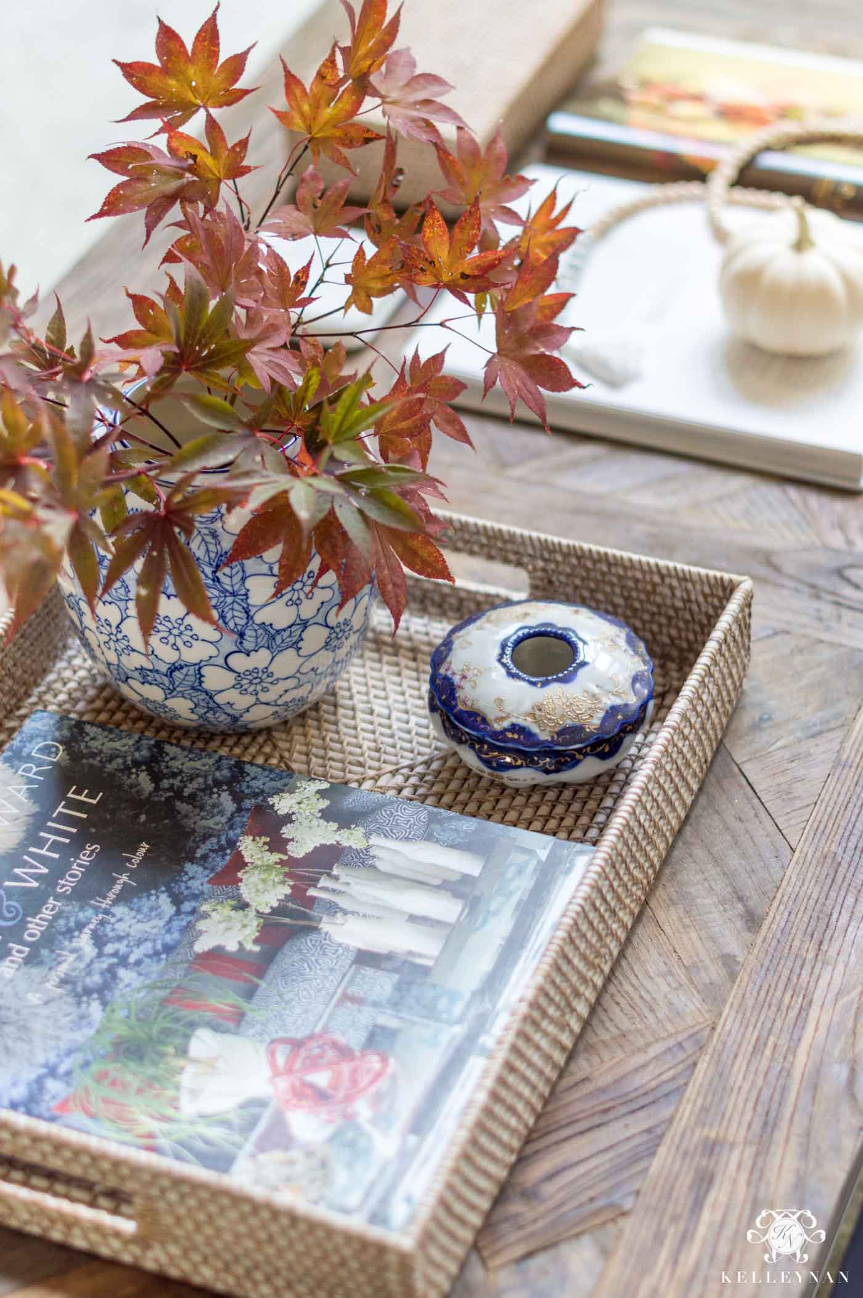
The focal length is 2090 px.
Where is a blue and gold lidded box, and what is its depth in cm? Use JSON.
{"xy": [540, 691], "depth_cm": 110.4}
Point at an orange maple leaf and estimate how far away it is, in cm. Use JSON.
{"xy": [326, 112], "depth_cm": 104.0}
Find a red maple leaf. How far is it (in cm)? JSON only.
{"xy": [170, 174], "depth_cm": 102.9}
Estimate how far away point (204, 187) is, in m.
1.032
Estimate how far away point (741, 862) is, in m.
1.138
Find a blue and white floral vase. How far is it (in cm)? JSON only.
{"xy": [231, 656], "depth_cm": 107.9}
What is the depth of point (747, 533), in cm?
138.2
